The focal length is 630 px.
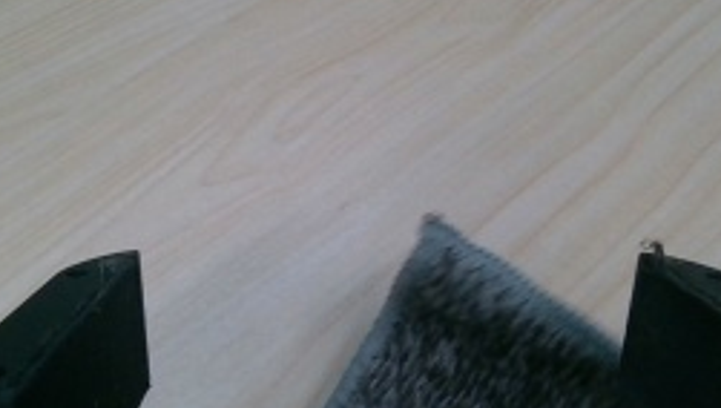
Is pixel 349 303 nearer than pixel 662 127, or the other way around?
pixel 349 303

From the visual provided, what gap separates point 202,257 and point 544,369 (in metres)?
0.096

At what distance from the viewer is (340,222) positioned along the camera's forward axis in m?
0.181

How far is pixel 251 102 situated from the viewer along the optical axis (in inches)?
7.98

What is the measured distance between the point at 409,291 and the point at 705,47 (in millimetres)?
141

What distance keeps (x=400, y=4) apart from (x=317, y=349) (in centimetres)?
13.0

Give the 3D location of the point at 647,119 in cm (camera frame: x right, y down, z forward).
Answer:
(9.1, -2.7, 20.6)

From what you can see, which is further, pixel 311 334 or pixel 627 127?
pixel 627 127

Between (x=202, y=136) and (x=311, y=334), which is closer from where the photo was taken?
(x=311, y=334)

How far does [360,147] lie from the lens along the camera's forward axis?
0.639 ft

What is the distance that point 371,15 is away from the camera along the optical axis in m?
0.225

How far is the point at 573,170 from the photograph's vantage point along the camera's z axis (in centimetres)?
19.4

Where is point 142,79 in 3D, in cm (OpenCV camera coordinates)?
(-7.2, -4.1, 20.6)

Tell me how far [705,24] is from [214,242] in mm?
186

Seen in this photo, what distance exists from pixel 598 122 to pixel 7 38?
0.655ft

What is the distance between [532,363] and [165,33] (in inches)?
6.31

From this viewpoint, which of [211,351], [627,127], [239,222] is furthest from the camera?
[627,127]

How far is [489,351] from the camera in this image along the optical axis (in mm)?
159

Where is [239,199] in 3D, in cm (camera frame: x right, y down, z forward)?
(-3.6, -0.1, 18.3)

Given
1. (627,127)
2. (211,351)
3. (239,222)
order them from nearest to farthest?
(211,351)
(239,222)
(627,127)

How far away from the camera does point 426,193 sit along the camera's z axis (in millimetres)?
187

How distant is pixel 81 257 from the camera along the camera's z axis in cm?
17.1

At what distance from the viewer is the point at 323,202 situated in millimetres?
184
